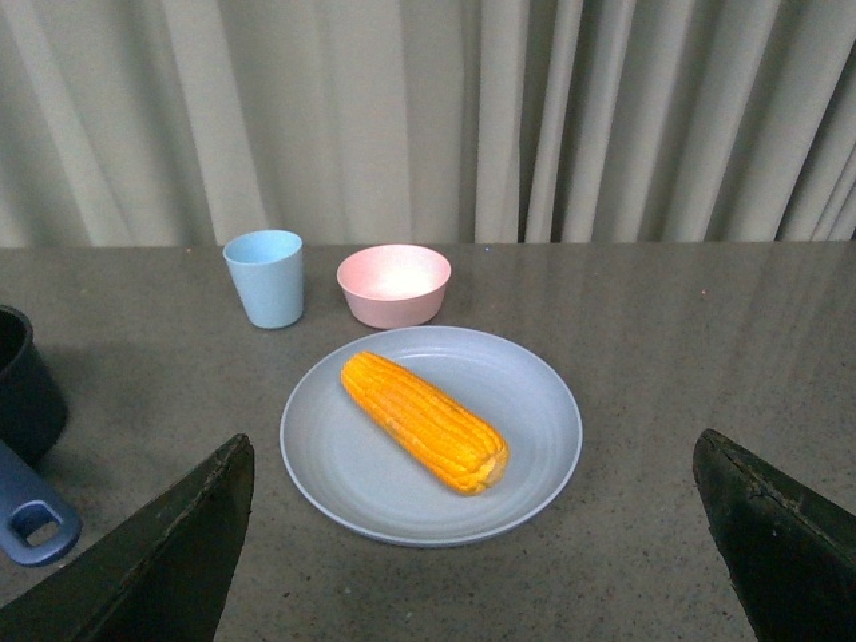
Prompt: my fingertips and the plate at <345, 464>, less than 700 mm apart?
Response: yes

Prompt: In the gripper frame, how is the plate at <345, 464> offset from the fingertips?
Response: left by 69 mm, then down by 209 mm, then forward by 208 mm

